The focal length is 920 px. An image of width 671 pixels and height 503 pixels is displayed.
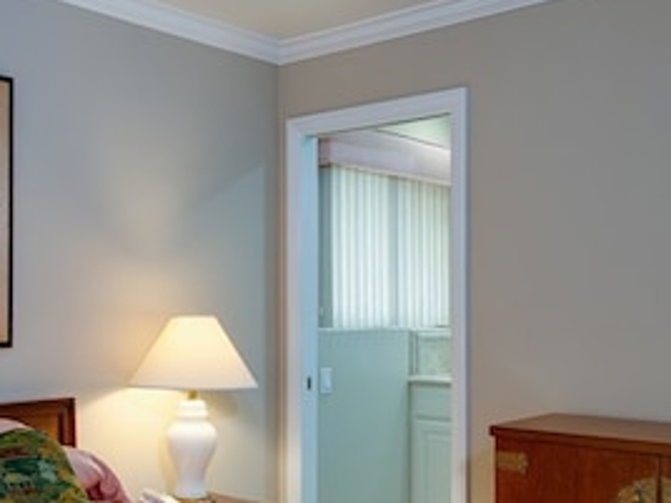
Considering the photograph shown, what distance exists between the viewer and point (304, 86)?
4286 millimetres

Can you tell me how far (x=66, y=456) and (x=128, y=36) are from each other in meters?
1.76

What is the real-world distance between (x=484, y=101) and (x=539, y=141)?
0.28 metres

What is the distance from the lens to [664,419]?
131 inches

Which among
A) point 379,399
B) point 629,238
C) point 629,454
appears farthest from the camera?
point 379,399

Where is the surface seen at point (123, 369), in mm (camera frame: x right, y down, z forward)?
(-818, 453, 3472)

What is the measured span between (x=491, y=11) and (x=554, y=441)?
1.70 m

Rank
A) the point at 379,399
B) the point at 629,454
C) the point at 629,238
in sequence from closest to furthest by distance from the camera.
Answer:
the point at 629,454 → the point at 629,238 → the point at 379,399

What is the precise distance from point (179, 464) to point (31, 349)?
701 millimetres

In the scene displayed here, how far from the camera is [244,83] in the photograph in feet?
13.6

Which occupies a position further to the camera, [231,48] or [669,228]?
[231,48]

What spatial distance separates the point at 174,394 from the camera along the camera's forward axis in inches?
146

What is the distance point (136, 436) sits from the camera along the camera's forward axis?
3.49m

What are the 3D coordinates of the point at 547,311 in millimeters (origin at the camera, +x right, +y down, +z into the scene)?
(771, 236, 3616)

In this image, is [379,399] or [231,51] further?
[379,399]

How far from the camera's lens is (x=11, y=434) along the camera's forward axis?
7.96ft

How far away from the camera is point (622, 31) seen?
3.53m

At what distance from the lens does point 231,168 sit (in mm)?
4060

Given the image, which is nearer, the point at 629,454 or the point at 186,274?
the point at 629,454

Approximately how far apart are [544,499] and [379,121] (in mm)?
1745

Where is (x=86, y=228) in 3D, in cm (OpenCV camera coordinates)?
(-93, -9, 337)

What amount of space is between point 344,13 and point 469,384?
1.58 meters

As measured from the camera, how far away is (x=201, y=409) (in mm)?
3425
